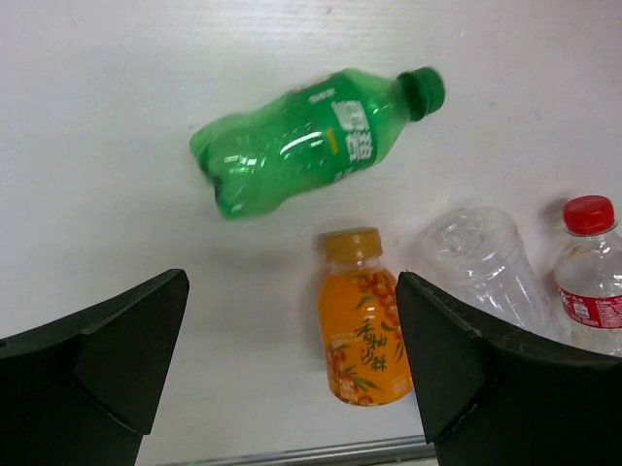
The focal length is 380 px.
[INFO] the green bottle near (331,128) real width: 5.6 centimetres
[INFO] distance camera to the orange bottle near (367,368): 24.8 centimetres
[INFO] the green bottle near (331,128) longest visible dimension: 15.5 centimetres
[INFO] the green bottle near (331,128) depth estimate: 20.6 centimetres
